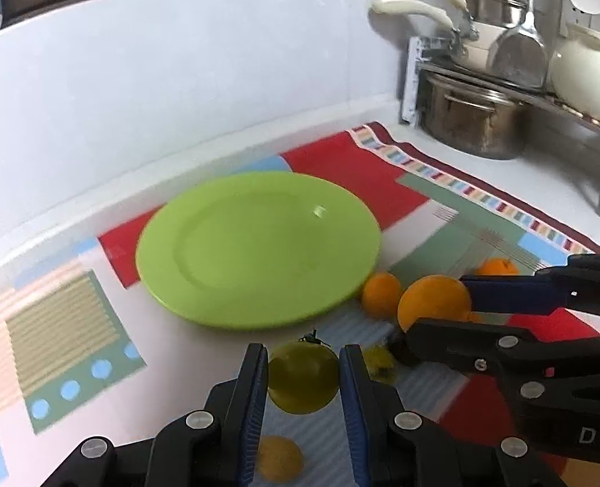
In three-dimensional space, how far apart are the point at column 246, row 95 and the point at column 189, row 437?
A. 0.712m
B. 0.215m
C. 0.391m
C
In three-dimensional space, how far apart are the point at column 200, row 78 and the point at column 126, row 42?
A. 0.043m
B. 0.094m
B
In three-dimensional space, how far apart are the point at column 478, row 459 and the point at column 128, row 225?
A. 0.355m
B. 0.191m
A
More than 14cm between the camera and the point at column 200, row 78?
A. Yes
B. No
A
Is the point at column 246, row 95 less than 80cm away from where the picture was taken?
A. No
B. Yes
B
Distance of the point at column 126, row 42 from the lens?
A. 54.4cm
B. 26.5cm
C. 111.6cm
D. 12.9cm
B
